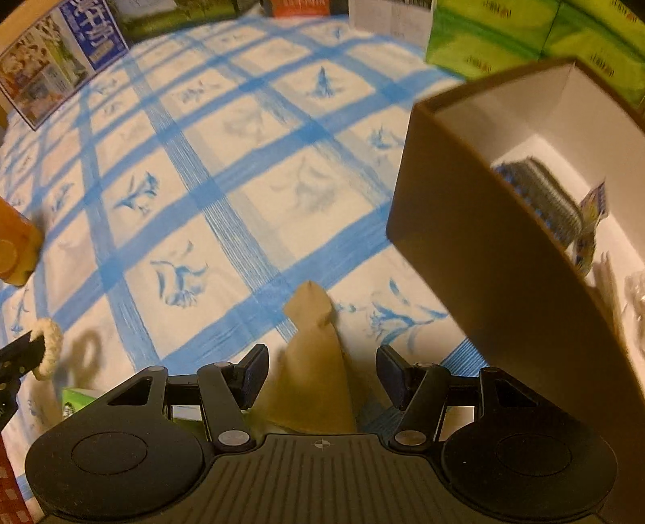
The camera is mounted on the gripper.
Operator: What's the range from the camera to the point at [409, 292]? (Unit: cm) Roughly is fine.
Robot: 20 cm.
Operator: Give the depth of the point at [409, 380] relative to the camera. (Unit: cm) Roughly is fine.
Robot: 10 cm.
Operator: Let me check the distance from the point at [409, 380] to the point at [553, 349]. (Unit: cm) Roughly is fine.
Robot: 8 cm.
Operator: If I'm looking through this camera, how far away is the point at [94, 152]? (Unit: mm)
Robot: 292 mm.
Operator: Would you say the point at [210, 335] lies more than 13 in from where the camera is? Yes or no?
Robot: No.
